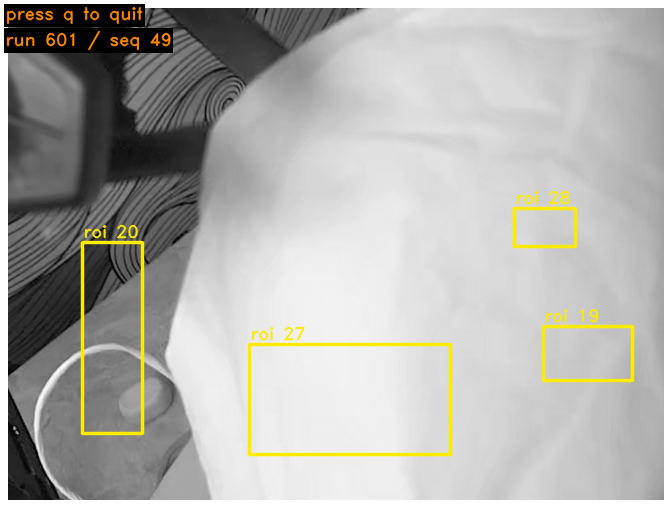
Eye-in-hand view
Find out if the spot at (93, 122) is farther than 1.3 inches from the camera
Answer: yes
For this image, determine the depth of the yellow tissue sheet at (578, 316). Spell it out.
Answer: two inches
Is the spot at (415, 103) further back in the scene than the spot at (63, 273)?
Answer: no
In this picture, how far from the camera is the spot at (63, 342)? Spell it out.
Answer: thirty-one inches
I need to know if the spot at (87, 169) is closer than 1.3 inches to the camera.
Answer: no
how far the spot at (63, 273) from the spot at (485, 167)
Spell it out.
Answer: thirty-four inches
